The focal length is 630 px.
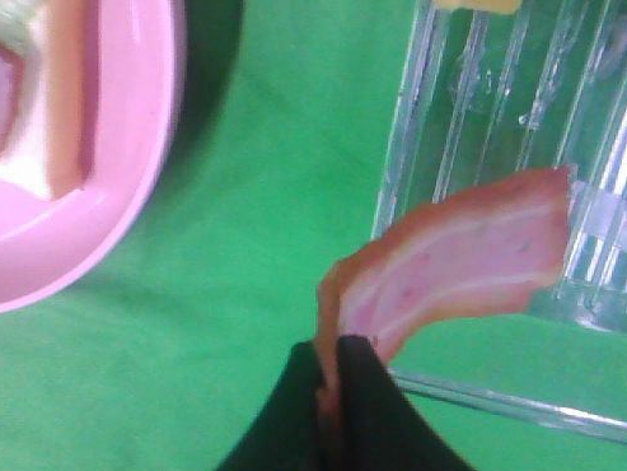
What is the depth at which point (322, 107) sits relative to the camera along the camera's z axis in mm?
203

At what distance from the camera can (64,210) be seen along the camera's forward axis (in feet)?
0.743

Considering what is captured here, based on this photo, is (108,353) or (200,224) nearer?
(200,224)

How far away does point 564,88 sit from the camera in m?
0.187

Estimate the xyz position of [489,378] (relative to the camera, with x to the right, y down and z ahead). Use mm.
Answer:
(64, 52, 234)

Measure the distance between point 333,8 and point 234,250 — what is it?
91 millimetres

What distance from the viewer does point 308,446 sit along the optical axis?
83 millimetres

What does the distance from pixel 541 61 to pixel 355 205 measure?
0.238 feet

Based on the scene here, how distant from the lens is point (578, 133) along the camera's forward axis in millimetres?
191

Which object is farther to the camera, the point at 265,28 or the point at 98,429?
the point at 98,429

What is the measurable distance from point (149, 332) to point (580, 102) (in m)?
0.175

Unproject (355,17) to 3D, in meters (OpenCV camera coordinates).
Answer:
(0.013, -0.065, 0.190)

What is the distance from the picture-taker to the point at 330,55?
0.196m

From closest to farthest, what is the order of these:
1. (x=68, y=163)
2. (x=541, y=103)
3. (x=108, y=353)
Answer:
1. (x=541, y=103)
2. (x=68, y=163)
3. (x=108, y=353)

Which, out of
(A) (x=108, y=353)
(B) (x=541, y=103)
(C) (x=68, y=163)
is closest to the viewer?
(B) (x=541, y=103)

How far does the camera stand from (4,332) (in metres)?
0.264

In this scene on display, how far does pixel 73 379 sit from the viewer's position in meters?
0.267

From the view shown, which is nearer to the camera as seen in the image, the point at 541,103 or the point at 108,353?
the point at 541,103

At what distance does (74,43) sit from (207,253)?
83 millimetres

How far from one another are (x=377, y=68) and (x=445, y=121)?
27 millimetres

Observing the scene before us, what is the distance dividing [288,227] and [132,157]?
57 mm

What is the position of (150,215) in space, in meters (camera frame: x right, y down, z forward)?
(-0.059, -0.007, 0.231)

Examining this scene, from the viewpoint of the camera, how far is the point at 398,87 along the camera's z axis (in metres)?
0.195
